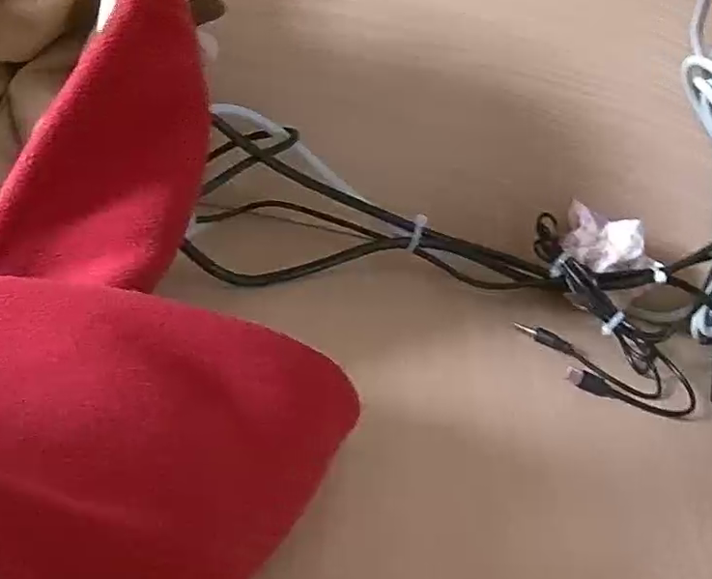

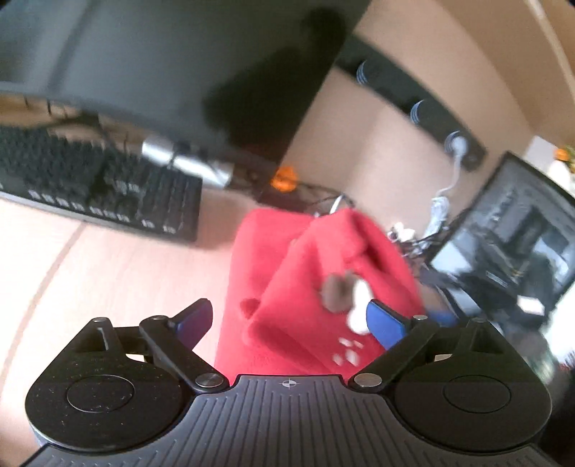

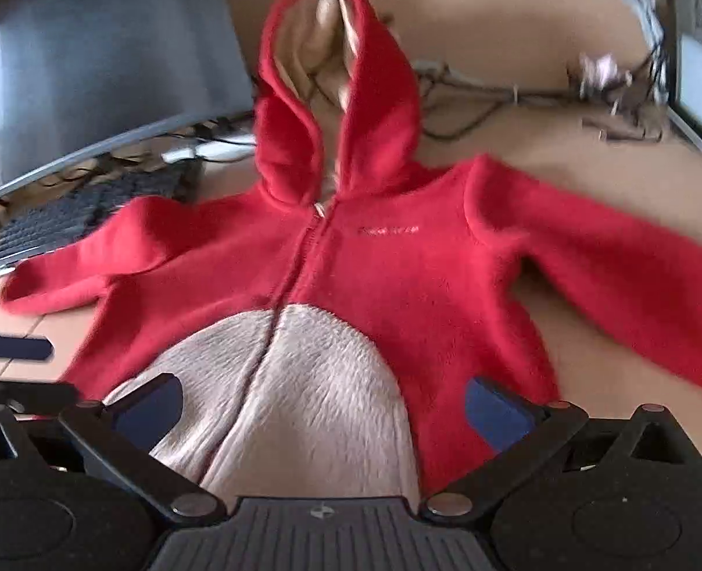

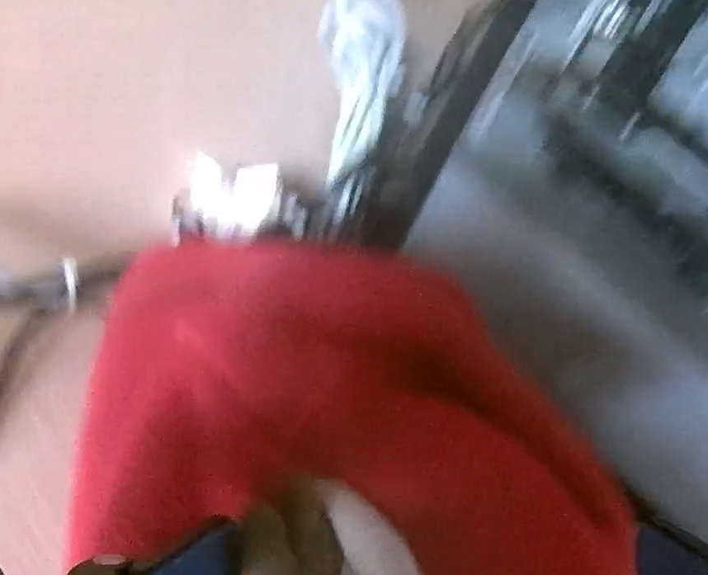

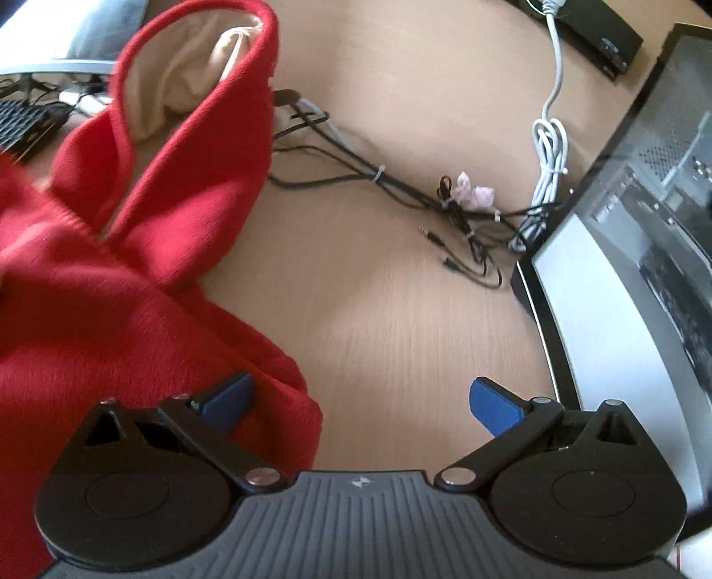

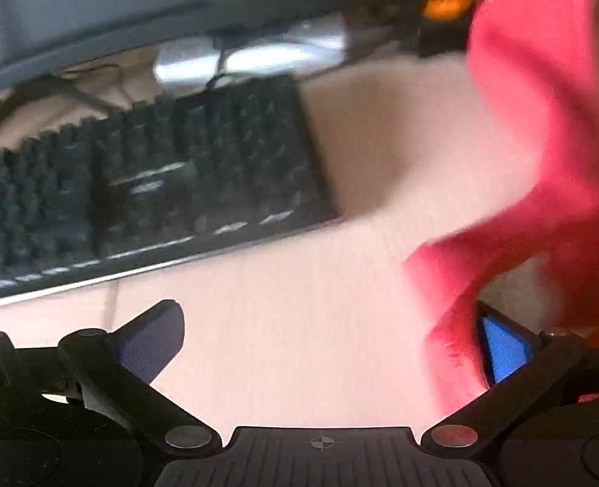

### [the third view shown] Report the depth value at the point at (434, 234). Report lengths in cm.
32.5cm

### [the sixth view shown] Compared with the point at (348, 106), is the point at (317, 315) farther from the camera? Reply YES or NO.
NO

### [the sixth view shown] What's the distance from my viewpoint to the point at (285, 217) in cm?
26.8cm

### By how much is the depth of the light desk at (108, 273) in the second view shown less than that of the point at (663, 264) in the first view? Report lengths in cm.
19.8cm

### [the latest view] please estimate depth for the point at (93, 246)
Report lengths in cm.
26.1cm

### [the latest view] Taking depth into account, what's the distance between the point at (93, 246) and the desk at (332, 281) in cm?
14.4cm

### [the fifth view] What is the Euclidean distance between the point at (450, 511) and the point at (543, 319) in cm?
29.4cm

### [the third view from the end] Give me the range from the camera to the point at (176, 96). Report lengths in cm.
29.9cm

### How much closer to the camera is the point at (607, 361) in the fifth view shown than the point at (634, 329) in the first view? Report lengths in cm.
18.9cm

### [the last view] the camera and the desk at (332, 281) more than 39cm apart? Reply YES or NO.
NO

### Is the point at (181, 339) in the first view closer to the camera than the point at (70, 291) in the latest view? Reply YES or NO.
YES

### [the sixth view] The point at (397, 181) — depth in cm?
31.1cm

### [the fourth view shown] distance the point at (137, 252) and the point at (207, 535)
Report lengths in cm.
24.8cm

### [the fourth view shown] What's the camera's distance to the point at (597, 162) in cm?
30.6cm

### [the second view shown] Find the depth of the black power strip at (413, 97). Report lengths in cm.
45.1cm

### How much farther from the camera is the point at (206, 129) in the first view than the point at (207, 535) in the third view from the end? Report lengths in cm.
18.5cm

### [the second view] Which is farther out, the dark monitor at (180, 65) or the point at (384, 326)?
the dark monitor at (180, 65)

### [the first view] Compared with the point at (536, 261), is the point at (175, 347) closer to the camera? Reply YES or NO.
YES

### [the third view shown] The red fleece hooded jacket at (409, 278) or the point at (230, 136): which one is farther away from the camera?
the point at (230, 136)

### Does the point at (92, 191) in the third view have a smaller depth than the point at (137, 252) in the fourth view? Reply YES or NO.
NO

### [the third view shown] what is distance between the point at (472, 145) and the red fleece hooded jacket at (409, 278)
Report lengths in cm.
21.8cm

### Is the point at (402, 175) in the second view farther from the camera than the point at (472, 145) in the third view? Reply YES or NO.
YES

